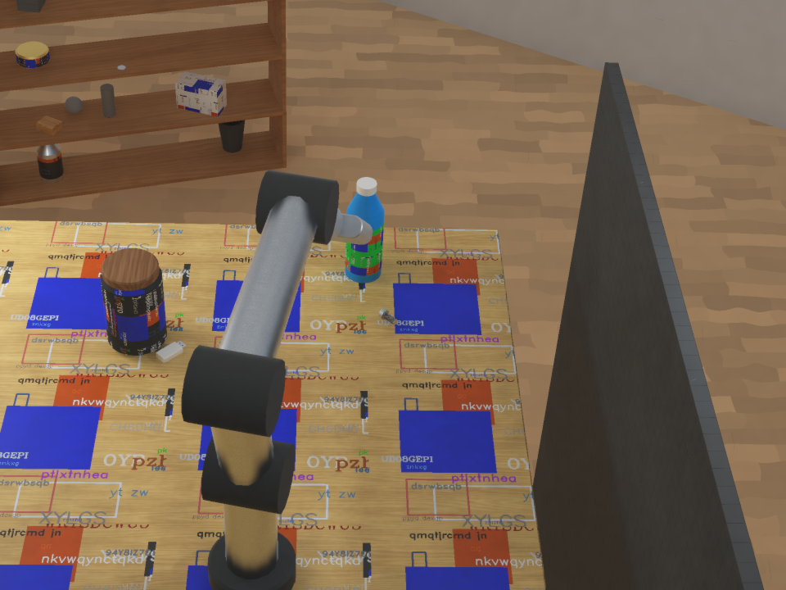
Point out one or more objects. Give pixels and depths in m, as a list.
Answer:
- jar [133, 301]: 1.943 m

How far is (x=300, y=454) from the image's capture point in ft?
6.207

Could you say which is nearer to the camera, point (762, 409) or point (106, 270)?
point (106, 270)

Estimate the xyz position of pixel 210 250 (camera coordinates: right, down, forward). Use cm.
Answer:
(-28.8, -7.1, 220.4)

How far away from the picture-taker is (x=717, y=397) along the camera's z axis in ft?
10.996

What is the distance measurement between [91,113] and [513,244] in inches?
47.27

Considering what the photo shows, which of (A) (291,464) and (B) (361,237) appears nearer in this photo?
(A) (291,464)

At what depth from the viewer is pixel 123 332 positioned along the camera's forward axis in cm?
198.3

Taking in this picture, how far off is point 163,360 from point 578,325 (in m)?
0.685

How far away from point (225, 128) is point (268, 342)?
2498 mm

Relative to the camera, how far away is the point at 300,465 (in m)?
1.876

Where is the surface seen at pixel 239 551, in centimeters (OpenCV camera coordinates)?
(-18.3, 30.6, 165.9)

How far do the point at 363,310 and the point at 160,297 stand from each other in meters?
0.317

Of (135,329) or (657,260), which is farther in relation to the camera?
(135,329)

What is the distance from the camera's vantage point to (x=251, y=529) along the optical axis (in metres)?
1.629

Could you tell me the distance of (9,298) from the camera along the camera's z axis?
2.098 m

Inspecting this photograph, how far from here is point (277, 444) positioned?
1.593 meters

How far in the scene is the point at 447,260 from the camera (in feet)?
7.256
